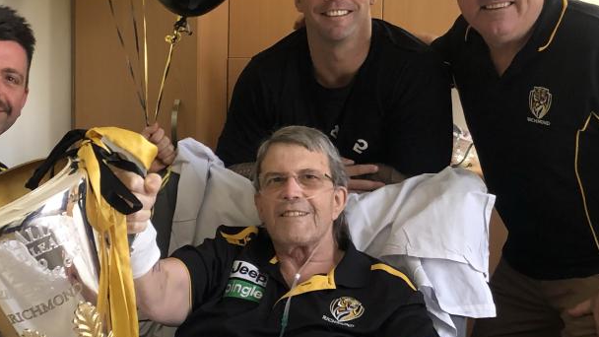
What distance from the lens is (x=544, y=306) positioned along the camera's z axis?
2.07 m

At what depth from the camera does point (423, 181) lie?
1.82m

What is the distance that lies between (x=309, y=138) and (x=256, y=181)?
16 cm

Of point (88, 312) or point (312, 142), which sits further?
point (312, 142)

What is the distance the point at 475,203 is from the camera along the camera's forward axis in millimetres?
1724

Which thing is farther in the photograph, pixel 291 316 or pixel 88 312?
pixel 291 316

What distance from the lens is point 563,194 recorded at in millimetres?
1835

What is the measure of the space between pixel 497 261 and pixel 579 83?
3.25 feet

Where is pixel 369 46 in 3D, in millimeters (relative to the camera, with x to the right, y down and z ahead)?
(205, -358, 2050)

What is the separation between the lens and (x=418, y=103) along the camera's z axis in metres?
1.93

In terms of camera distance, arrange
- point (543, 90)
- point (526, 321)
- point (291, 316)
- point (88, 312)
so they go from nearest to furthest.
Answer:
point (88, 312), point (291, 316), point (543, 90), point (526, 321)

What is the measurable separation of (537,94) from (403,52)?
0.40m

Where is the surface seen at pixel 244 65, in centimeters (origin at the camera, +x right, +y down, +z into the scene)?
(-21, -39, 263)

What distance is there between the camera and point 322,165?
1.59m

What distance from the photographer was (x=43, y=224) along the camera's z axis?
95 cm

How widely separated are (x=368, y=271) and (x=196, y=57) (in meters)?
1.18

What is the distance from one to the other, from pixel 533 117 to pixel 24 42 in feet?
4.17

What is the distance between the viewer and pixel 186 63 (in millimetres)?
2456

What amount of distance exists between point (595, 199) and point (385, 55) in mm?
671

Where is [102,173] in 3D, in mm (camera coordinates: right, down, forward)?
(-287, 8, 1003)

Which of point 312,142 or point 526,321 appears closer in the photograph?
point 312,142

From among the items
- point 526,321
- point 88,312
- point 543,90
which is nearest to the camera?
point 88,312

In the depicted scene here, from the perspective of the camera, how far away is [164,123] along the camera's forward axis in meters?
2.53
